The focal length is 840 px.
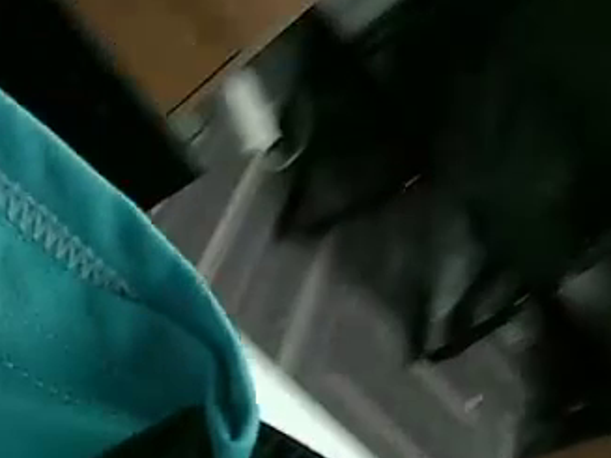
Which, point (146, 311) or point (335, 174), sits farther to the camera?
point (335, 174)

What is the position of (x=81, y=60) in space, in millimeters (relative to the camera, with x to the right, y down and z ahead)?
(-268, -199, 1024)

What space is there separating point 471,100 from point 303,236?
43.2 cm

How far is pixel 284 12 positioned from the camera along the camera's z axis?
3.635 feet

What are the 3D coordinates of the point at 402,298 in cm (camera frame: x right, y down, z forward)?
(22.5, 16.0, 194.9)

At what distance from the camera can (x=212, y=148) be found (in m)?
1.692

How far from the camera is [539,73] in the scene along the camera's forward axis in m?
1.792

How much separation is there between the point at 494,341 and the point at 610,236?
47.6cm

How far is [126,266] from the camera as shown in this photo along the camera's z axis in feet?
0.451

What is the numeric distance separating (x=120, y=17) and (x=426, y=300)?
1.105 metres

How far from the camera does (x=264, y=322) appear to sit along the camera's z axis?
61.58 inches

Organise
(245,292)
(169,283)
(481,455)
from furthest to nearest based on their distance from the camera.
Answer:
(481,455)
(245,292)
(169,283)

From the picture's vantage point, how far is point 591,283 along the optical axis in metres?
2.161

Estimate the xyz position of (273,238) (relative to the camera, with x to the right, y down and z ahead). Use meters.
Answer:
(-0.064, 0.019, 1.702)

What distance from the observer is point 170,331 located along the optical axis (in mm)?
140

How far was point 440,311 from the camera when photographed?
2036mm

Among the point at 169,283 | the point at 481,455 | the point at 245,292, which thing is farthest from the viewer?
the point at 481,455

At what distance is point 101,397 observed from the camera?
143 mm

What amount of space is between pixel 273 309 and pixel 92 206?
147.3cm

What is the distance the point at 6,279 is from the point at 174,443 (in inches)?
1.58

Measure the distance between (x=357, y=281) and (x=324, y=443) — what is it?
1376 mm

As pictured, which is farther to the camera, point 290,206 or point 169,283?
point 290,206

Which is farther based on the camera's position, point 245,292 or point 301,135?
point 301,135
